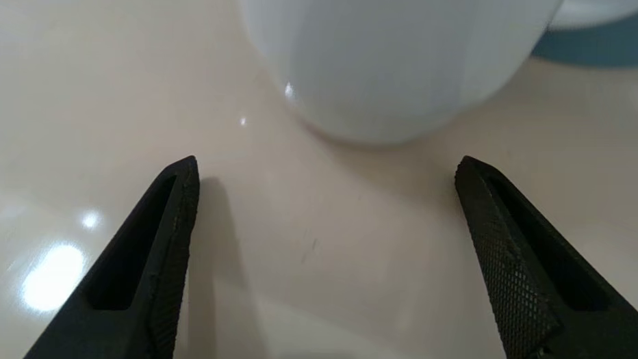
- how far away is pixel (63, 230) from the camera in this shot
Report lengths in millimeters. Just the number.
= 117
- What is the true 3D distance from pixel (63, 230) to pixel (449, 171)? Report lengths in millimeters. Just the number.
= 109
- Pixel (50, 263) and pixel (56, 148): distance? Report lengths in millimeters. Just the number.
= 39
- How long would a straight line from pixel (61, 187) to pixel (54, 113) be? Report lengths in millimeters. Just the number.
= 30
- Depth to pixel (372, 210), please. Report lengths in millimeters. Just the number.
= 126
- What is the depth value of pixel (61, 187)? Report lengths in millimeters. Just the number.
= 123
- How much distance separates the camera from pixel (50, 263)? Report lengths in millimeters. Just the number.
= 113
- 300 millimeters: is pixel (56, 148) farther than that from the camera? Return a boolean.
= False
